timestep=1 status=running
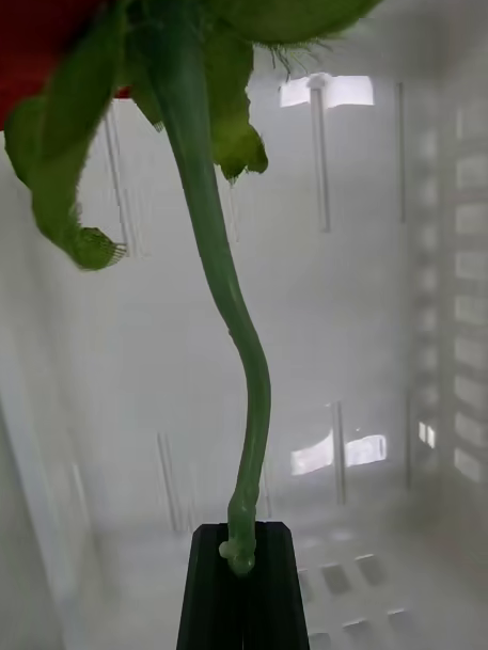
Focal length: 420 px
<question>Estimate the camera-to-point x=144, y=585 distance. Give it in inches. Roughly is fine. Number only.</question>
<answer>10</answer>
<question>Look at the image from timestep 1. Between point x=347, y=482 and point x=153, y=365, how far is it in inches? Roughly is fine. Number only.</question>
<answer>6</answer>
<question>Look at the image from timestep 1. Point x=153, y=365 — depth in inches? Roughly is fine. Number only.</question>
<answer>9</answer>
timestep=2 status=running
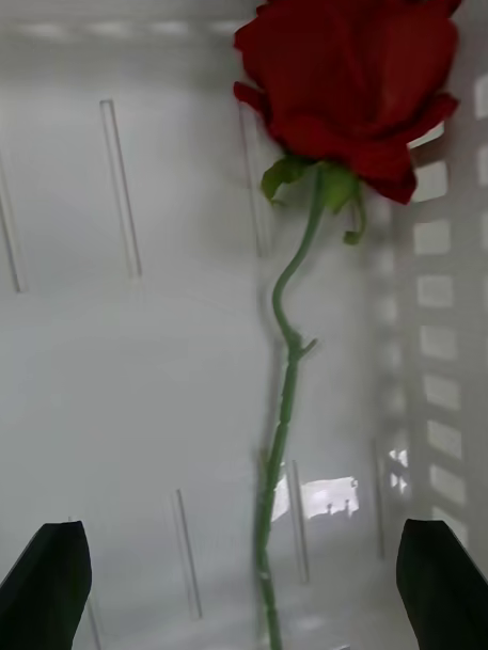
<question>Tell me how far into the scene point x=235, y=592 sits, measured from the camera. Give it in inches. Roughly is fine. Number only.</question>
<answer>8</answer>
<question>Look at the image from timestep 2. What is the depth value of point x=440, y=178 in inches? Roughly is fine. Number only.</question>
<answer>7</answer>
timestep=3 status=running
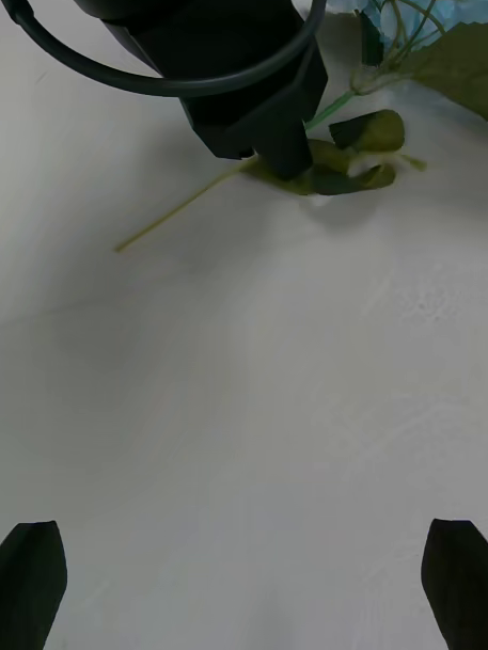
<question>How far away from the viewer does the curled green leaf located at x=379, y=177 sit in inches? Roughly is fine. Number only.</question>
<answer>10</answer>
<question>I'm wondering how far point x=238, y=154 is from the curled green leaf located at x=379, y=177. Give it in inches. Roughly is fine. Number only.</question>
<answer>4</answer>
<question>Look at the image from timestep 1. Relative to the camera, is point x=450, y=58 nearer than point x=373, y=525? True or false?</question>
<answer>true</answer>
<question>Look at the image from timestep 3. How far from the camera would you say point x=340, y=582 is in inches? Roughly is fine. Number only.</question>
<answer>8</answer>
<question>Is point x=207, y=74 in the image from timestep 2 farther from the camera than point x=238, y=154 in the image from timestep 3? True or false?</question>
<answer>false</answer>
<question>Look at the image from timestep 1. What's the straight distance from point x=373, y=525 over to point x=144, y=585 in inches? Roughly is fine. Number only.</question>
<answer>6</answer>
